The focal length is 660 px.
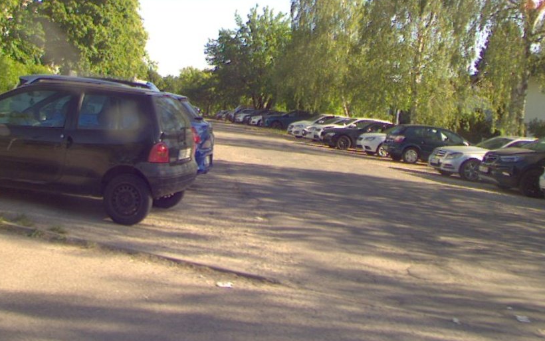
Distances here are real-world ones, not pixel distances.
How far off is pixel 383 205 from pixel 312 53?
33437 mm

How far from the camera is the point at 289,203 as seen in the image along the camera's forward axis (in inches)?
388

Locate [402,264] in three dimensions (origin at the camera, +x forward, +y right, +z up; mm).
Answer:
(6976, 1307, -919)

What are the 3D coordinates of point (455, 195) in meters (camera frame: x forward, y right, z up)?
(14.02, 3.70, -0.46)

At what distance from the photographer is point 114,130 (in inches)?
332

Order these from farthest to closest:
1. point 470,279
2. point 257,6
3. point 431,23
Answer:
point 257,6, point 431,23, point 470,279

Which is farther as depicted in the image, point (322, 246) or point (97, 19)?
point (97, 19)

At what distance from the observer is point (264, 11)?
73.3 meters

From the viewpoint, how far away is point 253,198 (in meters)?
9.90

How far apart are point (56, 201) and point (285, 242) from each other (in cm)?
299

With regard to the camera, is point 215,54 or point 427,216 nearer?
point 427,216

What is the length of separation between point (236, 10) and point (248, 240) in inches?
2651

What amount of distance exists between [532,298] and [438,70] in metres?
29.1

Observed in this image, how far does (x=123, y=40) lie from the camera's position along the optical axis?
70.0 meters

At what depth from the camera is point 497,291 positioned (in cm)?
637

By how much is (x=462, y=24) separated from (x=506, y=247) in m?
20.3

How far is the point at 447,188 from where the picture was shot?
15.3m

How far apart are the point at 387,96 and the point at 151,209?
30418 millimetres

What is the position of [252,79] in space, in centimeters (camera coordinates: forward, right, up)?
(7280, -233, 975)

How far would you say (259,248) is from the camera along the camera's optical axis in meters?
6.82

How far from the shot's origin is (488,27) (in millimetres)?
26178

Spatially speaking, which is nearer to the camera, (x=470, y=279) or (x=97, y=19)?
(x=470, y=279)

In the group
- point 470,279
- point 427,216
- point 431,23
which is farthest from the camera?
point 431,23
